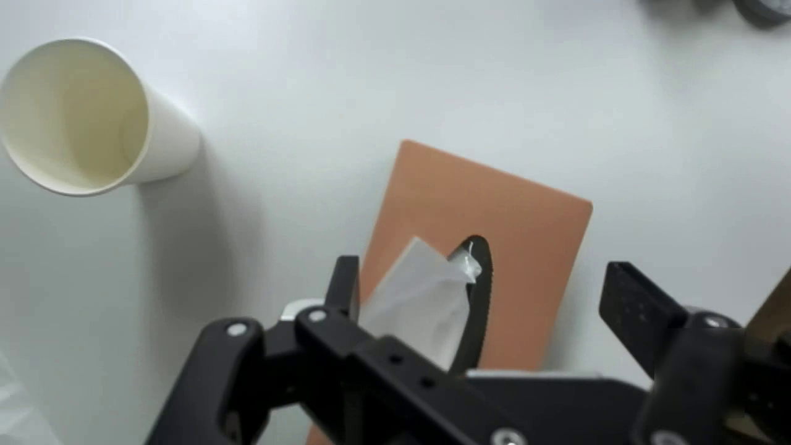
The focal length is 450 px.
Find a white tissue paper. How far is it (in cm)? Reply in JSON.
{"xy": [408, 295], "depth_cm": 23.0}
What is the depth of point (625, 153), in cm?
38.0
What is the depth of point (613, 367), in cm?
38.9
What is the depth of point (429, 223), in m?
0.250
